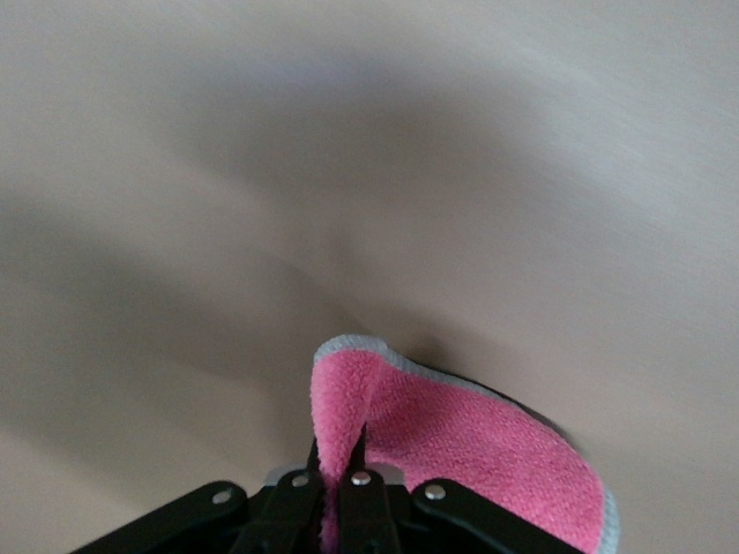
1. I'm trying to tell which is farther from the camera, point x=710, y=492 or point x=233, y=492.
When point x=710, y=492 and point x=233, y=492 are compared by camera distance, the farther is point x=710, y=492.
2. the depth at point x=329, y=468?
From the lens, point x=329, y=468 is about 13 cm away.
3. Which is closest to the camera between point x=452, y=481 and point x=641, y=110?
Comparing how far point x=452, y=481 and point x=641, y=110 are from the camera, the nearer is point x=452, y=481.
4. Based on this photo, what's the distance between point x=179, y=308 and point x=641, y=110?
The 3D distance between point x=179, y=308 and point x=641, y=110 comes to 18 cm.
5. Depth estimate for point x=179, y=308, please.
In this image, the depth of point x=179, y=308 is roughly 18 cm.
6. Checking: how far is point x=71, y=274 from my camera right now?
The distance from the camera to point x=71, y=274 comes out to 18 cm.
